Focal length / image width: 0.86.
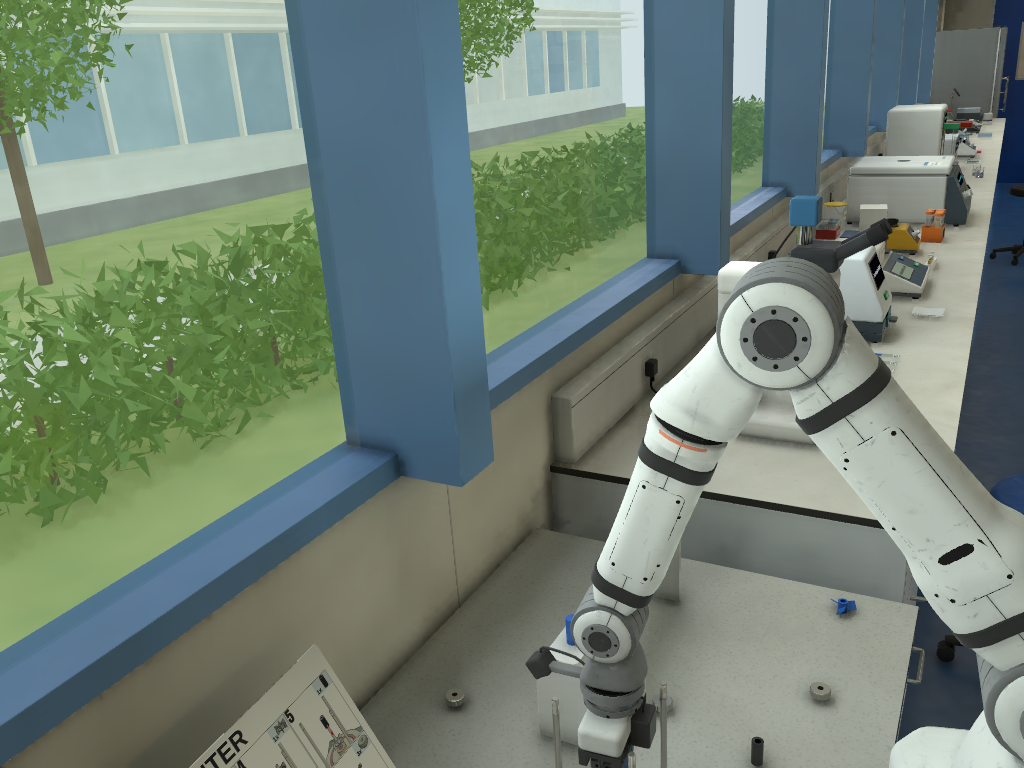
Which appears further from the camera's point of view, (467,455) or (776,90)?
(776,90)

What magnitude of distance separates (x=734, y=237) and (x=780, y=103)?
0.808 metres

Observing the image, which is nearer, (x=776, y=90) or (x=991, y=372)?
(x=776, y=90)

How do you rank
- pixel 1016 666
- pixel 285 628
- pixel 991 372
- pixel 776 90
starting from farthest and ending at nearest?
pixel 991 372, pixel 776 90, pixel 285 628, pixel 1016 666

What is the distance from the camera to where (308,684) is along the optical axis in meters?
1.019

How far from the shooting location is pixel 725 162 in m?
2.318

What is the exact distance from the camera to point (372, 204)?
1193 mm

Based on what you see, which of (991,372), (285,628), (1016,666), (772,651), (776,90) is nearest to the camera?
(1016,666)

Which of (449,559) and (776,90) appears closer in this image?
(449,559)

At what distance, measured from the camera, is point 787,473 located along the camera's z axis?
174.7 cm

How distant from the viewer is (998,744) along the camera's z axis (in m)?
0.801

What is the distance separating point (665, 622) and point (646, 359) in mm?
838

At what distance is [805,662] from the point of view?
1362 mm

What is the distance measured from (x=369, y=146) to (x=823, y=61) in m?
2.738

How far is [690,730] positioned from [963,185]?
11.729 ft

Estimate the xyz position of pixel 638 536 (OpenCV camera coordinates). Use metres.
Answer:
(0.122, 0.147, 0.850)

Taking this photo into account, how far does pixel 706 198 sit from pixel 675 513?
1.669m

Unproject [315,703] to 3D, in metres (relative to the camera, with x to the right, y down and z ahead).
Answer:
(-0.227, 0.369, 1.016)

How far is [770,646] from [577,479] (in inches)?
21.92

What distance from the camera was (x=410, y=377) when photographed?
4.143 feet

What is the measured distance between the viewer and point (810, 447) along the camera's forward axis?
72.93 inches

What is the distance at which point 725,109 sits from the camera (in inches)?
89.17

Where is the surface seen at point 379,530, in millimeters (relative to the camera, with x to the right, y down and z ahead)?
(-201, 223, 1338)
